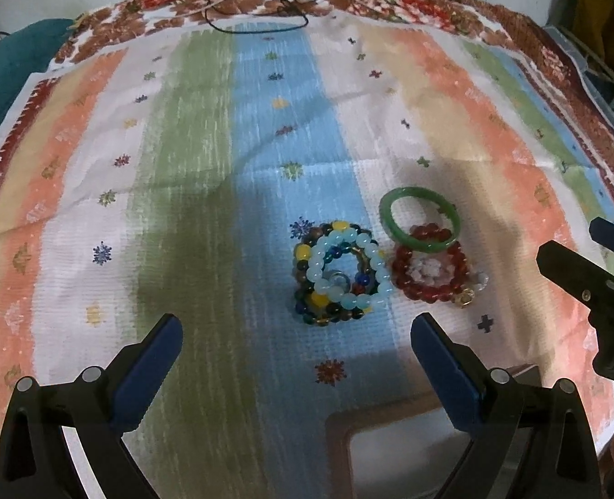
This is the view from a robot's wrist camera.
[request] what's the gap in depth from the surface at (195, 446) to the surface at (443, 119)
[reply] ~15.8 cm
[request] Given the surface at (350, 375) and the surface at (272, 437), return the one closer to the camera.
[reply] The surface at (272, 437)
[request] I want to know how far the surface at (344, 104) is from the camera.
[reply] ~30.0 cm
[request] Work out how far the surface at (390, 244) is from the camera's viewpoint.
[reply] ~23.4 cm
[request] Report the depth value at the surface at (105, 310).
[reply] ~18.8 cm
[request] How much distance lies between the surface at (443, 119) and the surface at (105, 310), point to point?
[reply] ~43.0 cm
